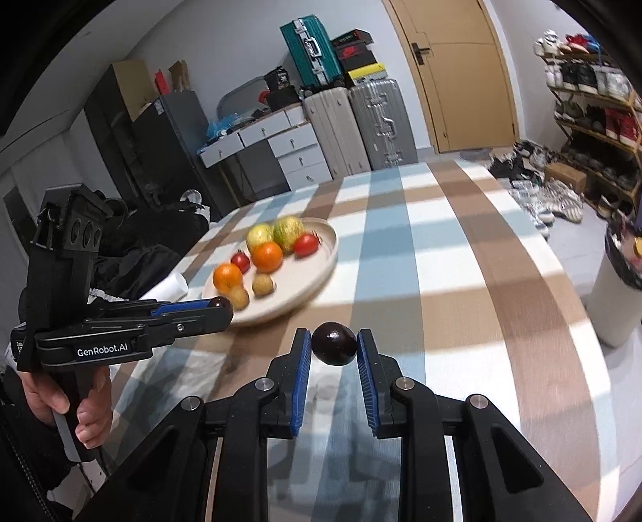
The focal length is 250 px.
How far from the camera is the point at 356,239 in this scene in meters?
0.328

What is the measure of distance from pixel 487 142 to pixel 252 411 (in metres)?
2.555

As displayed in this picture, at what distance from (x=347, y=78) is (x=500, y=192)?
1.628 meters

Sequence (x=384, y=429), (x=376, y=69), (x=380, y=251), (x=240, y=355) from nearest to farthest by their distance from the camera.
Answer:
(x=384, y=429)
(x=240, y=355)
(x=380, y=251)
(x=376, y=69)

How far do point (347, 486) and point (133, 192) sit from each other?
3129 mm

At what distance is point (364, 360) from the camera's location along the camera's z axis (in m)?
0.096

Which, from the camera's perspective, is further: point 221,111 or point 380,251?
point 221,111

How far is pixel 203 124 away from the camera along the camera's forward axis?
5.837 feet

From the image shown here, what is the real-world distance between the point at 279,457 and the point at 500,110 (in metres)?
2.628

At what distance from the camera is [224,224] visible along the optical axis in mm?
612

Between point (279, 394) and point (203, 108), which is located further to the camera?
point (203, 108)

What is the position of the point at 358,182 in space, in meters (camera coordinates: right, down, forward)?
(0.056, -0.206, 0.503)

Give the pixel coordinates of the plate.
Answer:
(317, 265)

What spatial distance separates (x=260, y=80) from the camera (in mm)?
1552

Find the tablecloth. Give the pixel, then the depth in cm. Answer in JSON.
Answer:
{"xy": [462, 261], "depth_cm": 23.0}

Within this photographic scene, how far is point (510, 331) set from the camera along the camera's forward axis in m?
0.155

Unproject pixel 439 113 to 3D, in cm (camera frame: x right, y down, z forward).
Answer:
(92.6, -142.5, 164.3)

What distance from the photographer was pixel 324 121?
1440 mm

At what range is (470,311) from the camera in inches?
7.26
